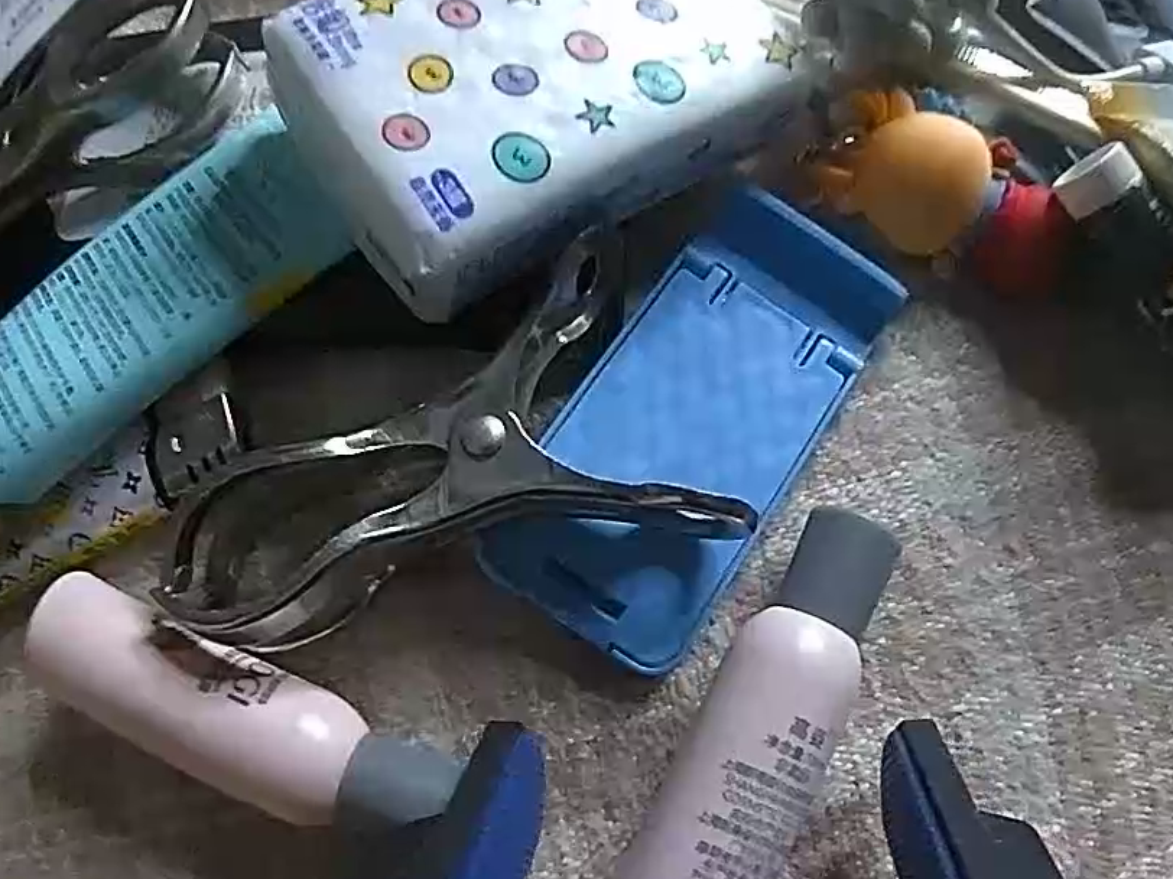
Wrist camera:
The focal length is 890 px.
In image coordinates, must the grey cap at (x=840, y=569) move up or down to reach the blue tray at (x=718, y=387)? Up
Determine whether the grey cap at (x=840, y=569) must move left or right to become horizontally centred in the image. Left
Check this for me: is the grey cap at (x=840, y=569) narrower than 1 inch? True or false? True
